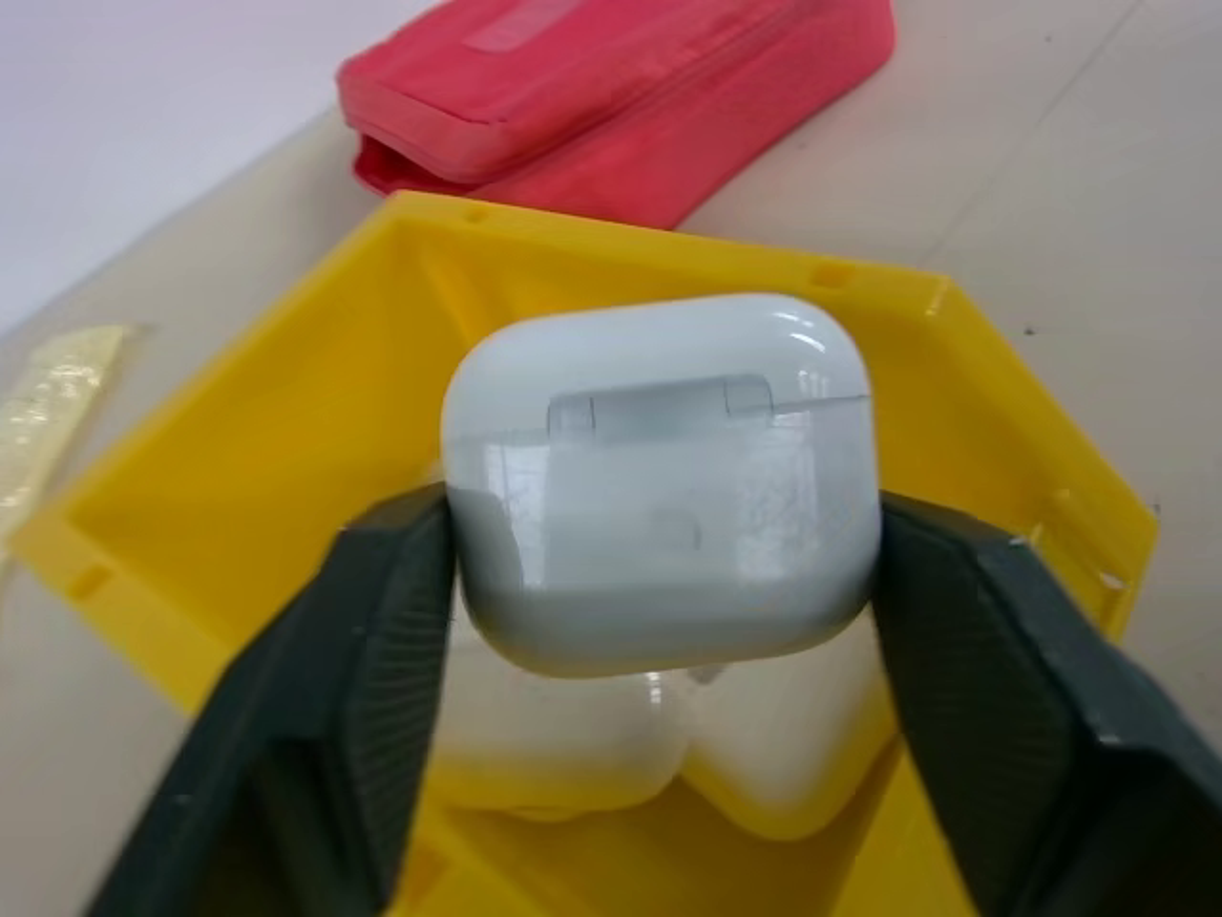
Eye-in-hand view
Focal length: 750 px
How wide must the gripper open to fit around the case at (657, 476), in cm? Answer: Just about 5.1 centimeters.
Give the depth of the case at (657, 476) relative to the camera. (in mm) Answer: Close to 86 millimeters.
